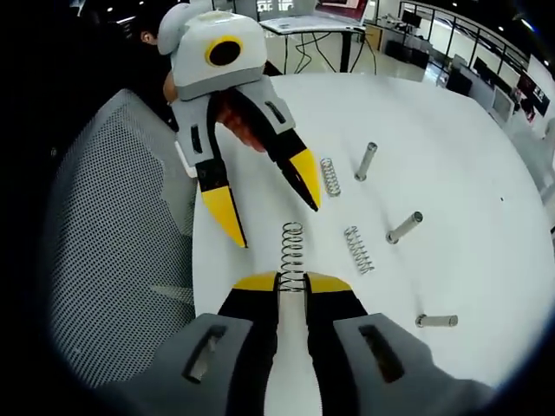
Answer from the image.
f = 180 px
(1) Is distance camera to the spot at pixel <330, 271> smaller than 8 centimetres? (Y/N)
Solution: N
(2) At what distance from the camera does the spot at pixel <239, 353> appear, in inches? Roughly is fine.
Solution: Approximately 2 inches
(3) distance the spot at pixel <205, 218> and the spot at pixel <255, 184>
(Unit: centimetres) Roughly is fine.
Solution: Approximately 8 centimetres
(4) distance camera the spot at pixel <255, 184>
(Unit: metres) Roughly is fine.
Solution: Approximately 0.25 metres
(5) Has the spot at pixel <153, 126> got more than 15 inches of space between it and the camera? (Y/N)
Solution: N
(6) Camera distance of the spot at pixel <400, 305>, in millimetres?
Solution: Approximately 147 millimetres
